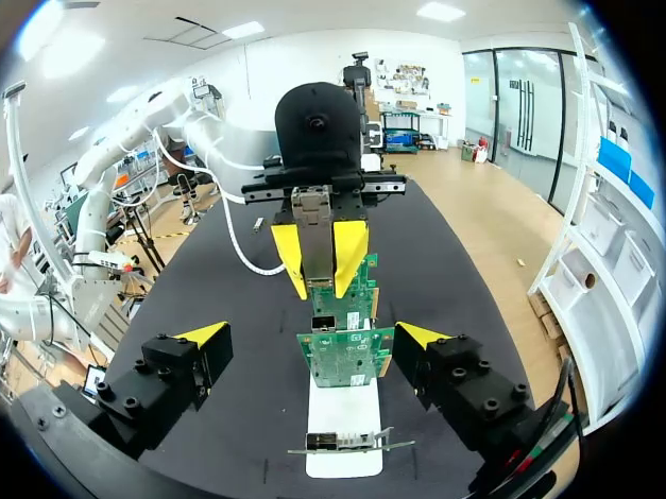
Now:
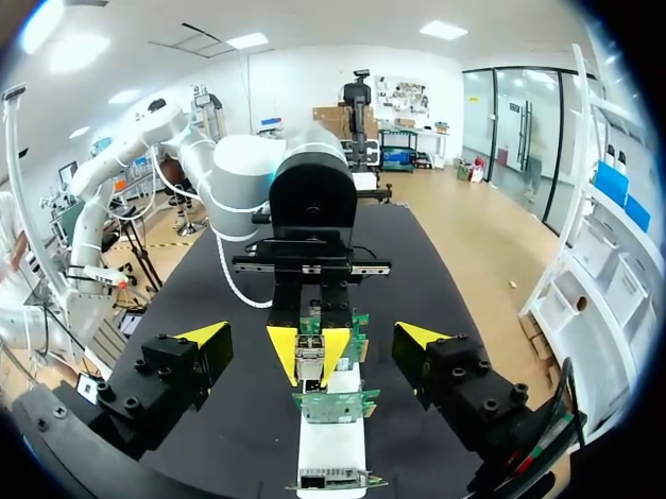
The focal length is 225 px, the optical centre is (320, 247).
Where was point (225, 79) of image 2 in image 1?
[223, 69]
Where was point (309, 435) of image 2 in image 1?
[319, 400]
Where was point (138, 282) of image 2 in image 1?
[146, 274]
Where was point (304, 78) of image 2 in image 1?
[303, 64]
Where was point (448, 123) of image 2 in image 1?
[450, 104]
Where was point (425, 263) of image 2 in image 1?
[432, 228]
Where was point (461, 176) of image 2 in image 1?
[465, 157]
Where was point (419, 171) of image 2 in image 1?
[422, 152]
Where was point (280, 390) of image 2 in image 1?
[288, 355]
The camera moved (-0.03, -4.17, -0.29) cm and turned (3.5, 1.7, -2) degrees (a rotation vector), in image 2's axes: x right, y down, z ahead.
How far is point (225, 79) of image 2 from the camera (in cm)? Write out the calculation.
Same point in image 1: (223, 69)
Lens distortion: too large to triangulate
Depth ≈ 297.8 cm
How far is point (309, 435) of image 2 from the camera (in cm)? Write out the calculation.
Same point in image 1: (319, 400)
Lens distortion: too large to triangulate
Depth ≈ 20.4 cm
